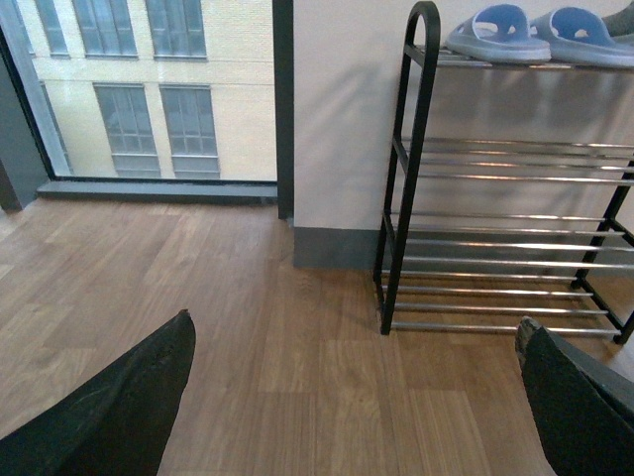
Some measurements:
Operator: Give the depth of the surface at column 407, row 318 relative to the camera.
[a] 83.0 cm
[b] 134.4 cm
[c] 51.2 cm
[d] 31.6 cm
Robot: [a]
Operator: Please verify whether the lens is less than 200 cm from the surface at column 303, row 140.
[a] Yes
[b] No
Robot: [a]
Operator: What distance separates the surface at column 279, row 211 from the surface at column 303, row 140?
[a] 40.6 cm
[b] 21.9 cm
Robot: [a]
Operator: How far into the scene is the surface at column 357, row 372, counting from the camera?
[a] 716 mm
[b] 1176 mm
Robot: [a]
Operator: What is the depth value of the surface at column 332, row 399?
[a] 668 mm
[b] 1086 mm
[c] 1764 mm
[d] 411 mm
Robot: [a]
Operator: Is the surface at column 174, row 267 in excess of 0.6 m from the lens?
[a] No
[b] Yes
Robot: [b]
